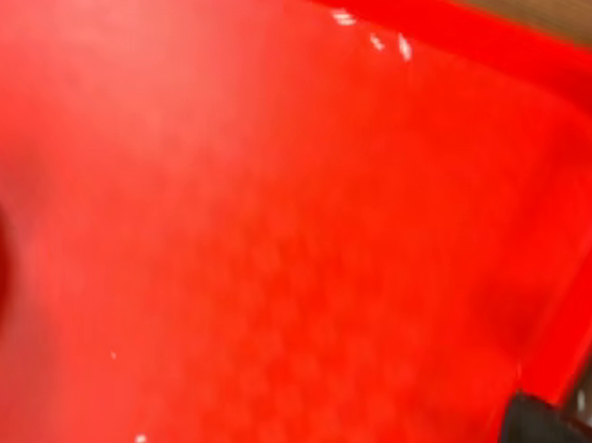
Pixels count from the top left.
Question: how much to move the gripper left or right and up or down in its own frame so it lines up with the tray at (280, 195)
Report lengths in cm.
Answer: right: 2.6 cm; down: 3.2 cm

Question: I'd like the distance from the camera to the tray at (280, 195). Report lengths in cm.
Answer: 25.9 cm

